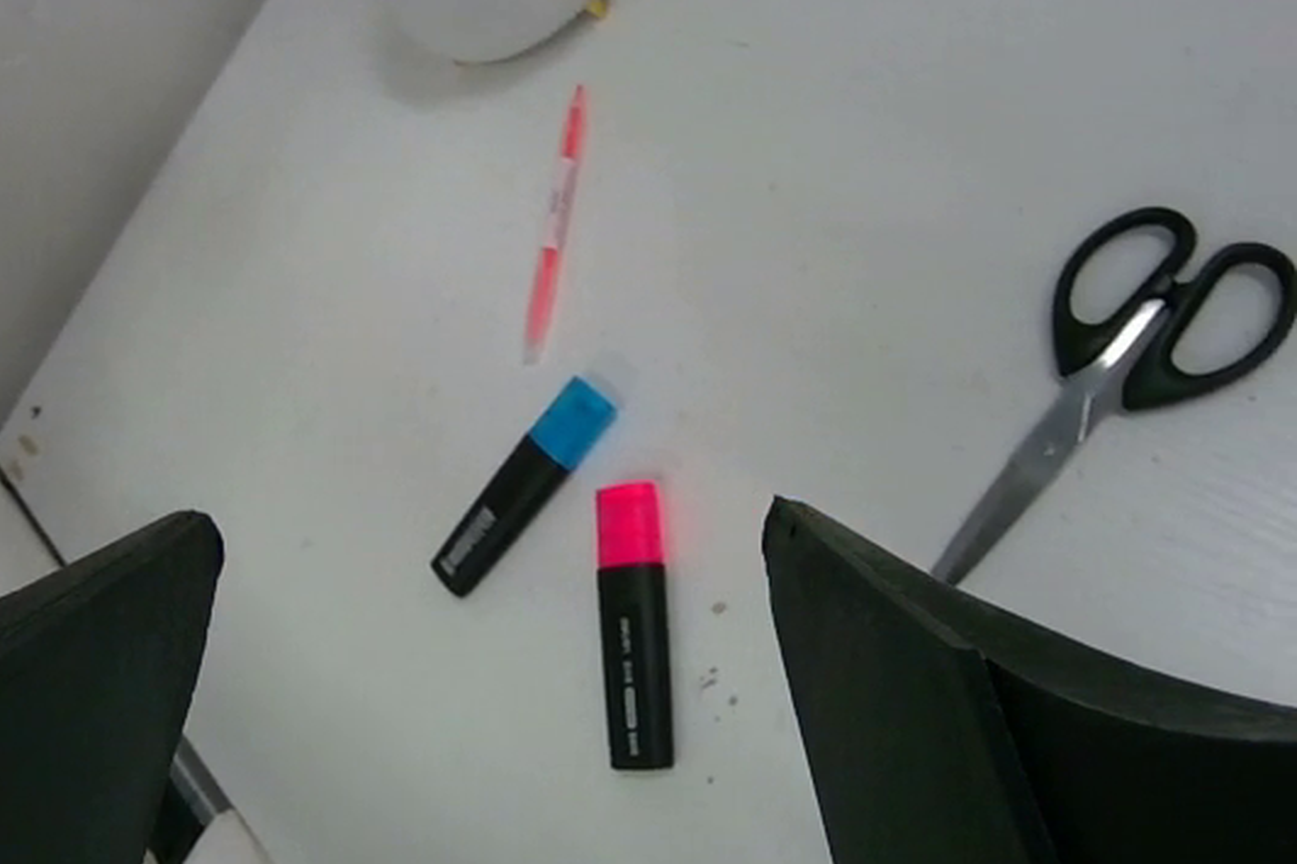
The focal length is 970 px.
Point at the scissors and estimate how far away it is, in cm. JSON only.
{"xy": [1127, 358], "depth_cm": 29.8}
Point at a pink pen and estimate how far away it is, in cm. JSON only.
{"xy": [556, 217], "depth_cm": 45.5}
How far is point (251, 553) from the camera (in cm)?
49.7
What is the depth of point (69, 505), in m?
0.606
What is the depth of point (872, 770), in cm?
10.5
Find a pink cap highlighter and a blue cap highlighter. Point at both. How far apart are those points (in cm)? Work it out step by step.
Pink cap highlighter: pixel (633, 624), depth ≈ 35.0 cm
Blue cap highlighter: pixel (526, 485), depth ≈ 39.8 cm
Offset in the image plane ≈ 6.0 cm
Depth offset = 39.8 − 35.0 = 4.8 cm
Total distance = √(offset in the image plane² + depth offset²) = √(6.0² + 4.8²) = 7.7 cm
